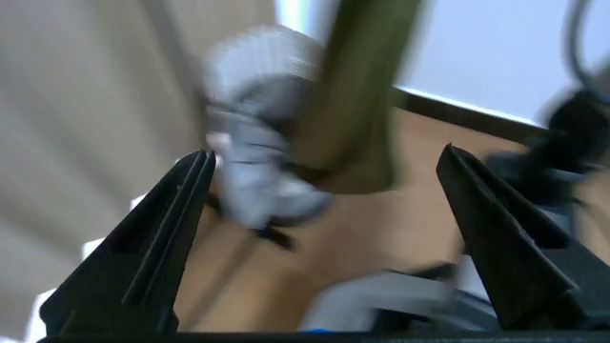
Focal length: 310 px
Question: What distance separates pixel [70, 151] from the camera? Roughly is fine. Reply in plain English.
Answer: Close to 28 inches.

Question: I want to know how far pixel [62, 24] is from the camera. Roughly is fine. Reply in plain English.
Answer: 24 inches or so.

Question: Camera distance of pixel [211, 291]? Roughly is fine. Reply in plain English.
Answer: Maybe 34 inches.

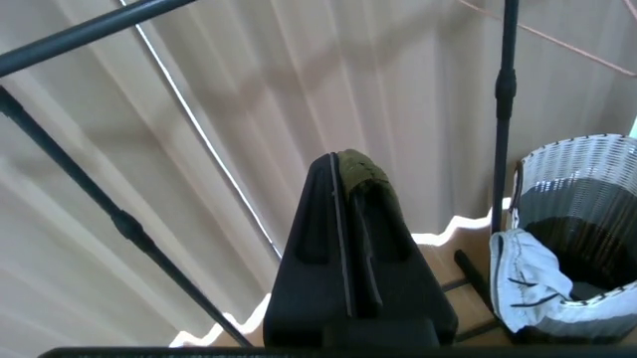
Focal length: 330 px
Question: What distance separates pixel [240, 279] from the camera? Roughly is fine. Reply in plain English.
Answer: Close to 44 inches.

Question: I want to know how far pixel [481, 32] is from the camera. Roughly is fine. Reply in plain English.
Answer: 31 inches or so.

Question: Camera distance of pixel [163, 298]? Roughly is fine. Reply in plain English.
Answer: Maybe 43 inches.

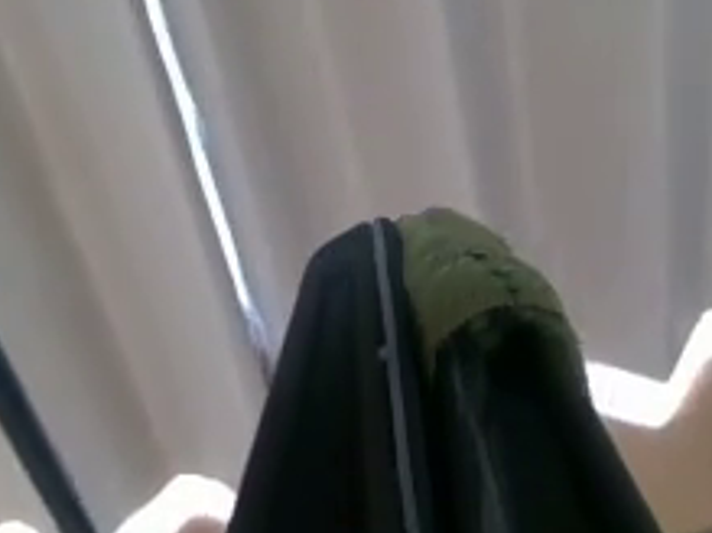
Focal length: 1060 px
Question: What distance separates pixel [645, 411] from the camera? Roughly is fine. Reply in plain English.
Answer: Close to 43 inches.

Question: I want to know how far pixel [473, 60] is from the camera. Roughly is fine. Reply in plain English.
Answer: 32 inches or so.

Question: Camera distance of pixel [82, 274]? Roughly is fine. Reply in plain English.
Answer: Maybe 35 inches.

